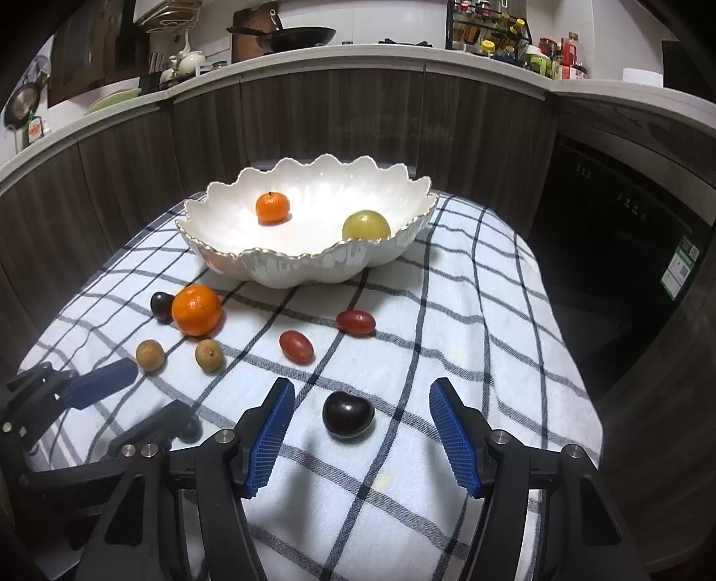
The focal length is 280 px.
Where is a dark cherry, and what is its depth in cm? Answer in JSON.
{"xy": [349, 414], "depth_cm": 14.0}
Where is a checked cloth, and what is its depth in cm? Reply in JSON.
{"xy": [461, 309], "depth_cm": 22.5}
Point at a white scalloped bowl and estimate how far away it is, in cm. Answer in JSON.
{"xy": [289, 261], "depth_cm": 18.2}
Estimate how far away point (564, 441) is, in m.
0.13
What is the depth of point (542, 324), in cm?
20.9
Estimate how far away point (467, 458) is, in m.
0.07
